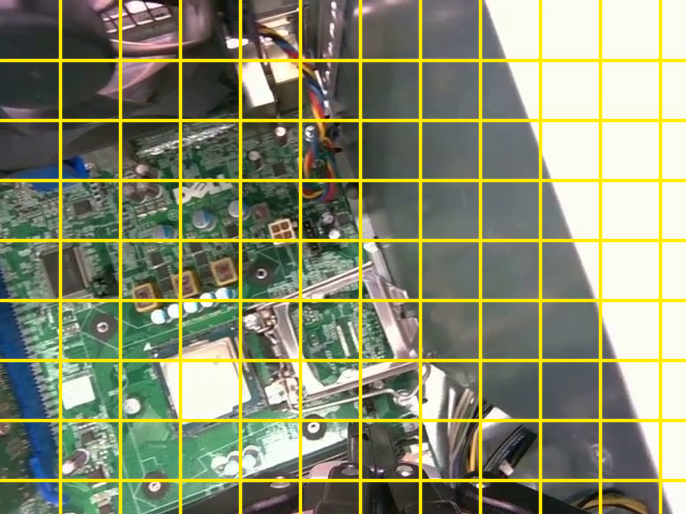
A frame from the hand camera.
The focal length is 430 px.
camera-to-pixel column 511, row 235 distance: 8 centimetres.
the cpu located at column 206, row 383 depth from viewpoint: 19 centimetres.
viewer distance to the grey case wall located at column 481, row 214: 9 centimetres.
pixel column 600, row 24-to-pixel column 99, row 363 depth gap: 13 centimetres.
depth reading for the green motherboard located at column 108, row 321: 19 centimetres.
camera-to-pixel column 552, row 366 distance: 8 centimetres.
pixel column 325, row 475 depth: 11 centimetres.
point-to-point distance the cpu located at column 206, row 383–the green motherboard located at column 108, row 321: 5 centimetres.
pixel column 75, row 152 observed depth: 14 centimetres.
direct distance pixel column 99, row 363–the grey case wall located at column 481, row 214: 18 centimetres.
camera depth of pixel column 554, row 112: 6 centimetres.
